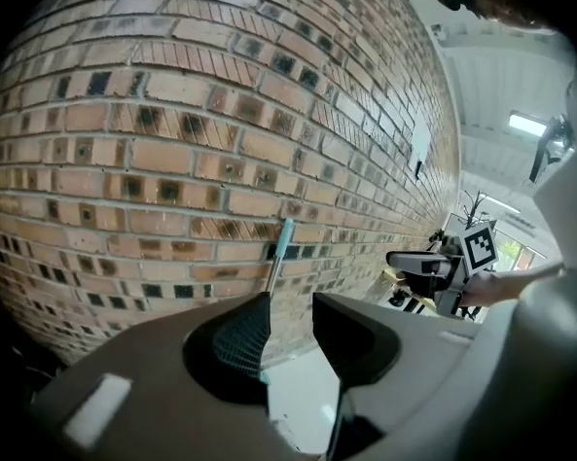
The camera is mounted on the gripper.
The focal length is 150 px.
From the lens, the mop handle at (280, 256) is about 37.8 cm away.
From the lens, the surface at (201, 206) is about 26.0 cm away.
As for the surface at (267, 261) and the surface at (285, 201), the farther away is the surface at (267, 261).
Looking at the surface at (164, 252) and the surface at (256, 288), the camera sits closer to the surface at (164, 252).
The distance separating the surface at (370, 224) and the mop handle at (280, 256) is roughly 42.6 cm.
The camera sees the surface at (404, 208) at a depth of 70.7 cm.
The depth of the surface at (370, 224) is 57.5 cm.
